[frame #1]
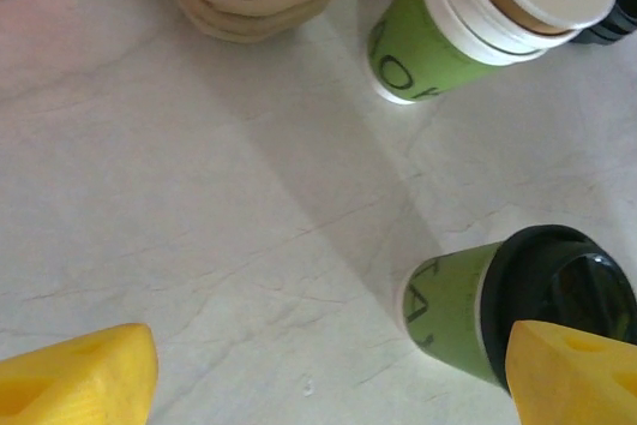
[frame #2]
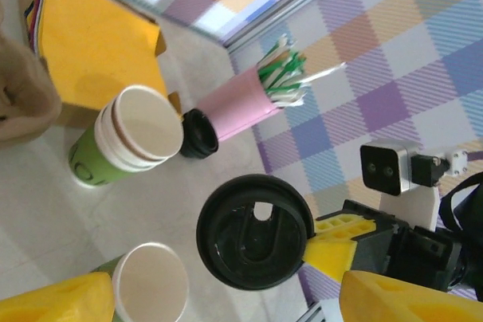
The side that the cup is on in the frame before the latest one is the right.
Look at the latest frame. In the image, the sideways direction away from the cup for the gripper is right.
